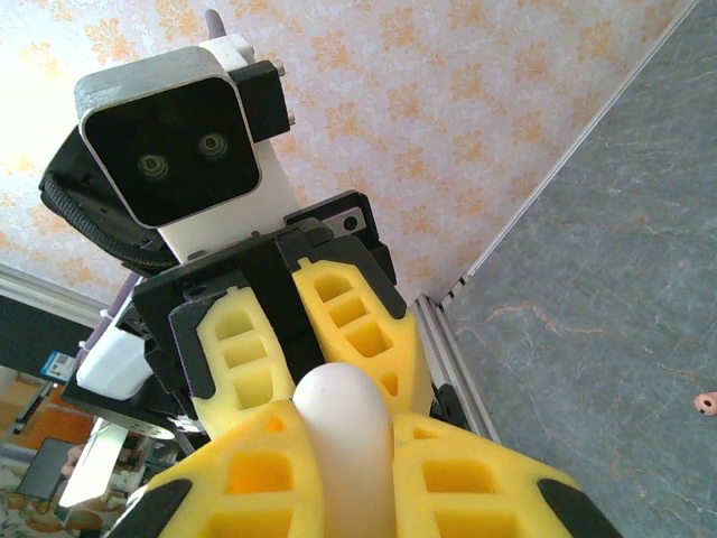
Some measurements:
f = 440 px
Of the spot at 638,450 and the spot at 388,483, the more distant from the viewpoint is the spot at 638,450.
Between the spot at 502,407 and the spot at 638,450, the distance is 16 cm.
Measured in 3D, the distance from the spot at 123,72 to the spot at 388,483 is 12 cm.
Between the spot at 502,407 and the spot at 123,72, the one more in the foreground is the spot at 123,72.
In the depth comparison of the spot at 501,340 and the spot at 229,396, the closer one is the spot at 229,396.
